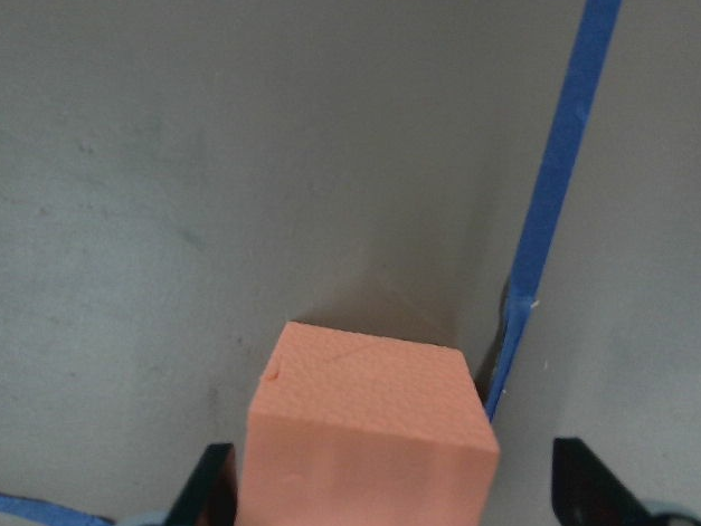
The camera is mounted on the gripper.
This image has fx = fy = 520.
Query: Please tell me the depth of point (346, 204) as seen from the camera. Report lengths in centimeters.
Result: 16.4 centimeters
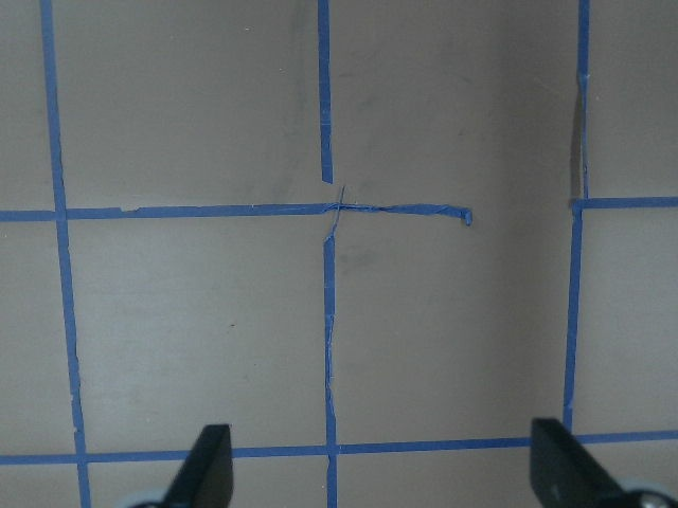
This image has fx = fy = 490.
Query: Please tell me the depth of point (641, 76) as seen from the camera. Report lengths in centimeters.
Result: 45.2 centimeters
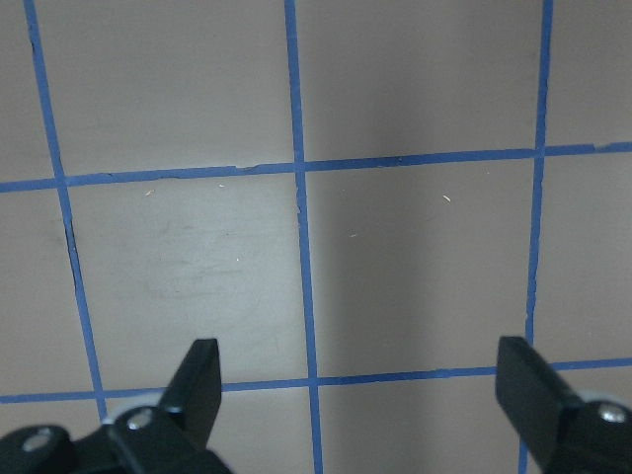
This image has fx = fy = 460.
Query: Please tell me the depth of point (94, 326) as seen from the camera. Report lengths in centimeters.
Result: 49.9 centimeters
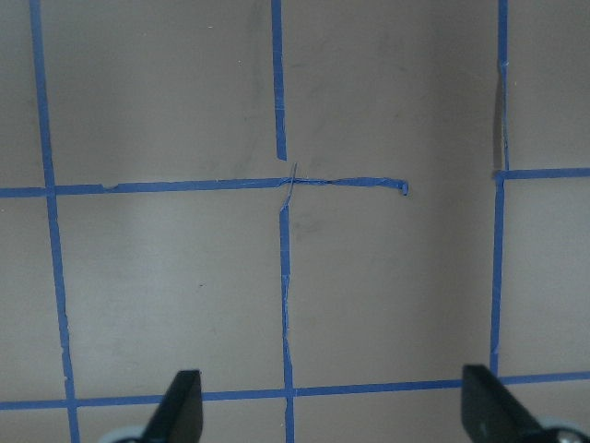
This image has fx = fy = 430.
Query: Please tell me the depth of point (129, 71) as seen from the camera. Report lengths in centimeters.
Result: 43.5 centimeters
